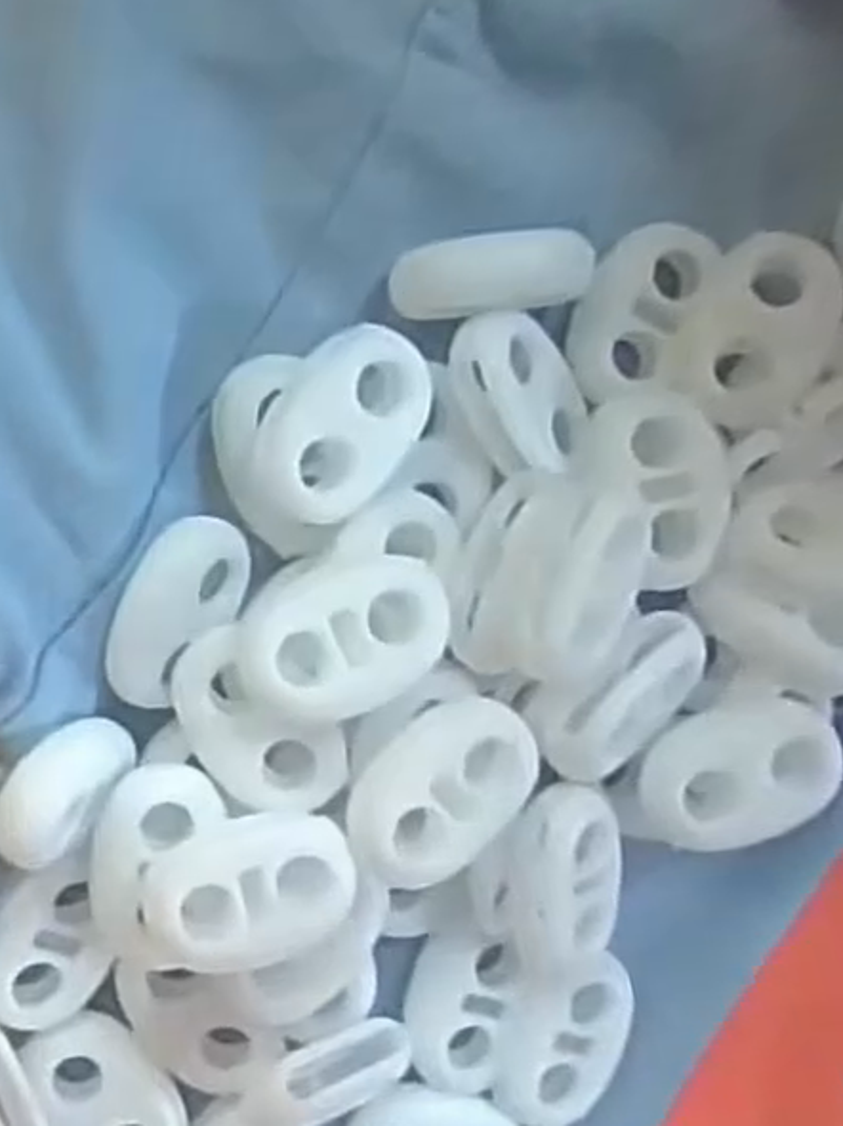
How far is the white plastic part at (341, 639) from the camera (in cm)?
13.6
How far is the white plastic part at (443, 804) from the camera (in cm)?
13.8
